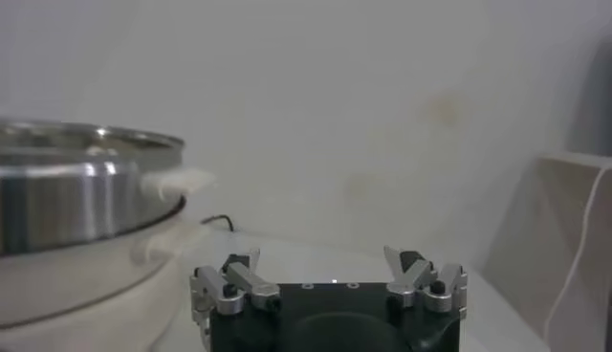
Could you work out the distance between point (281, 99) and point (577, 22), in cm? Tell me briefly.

Between point (281, 99) and point (577, 22), the distance is 56.9 centimetres.

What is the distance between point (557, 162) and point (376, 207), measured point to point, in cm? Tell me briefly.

The estimated distance from point (376, 207) to point (557, 162) is 35.1 centimetres.

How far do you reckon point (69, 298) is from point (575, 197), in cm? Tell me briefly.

The distance separating point (69, 298) and point (575, 197) is roughly 82.3 centimetres.

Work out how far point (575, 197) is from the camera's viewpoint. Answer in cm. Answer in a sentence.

Relative to the camera, point (575, 197) sits at a depth of 62.7 centimetres.

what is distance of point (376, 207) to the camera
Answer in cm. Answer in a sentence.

The distance between the camera and point (376, 207) comes out to 66.9 centimetres.

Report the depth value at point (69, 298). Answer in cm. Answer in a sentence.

From the viewpoint of this photo, point (69, 298) is 24.8 centimetres away.

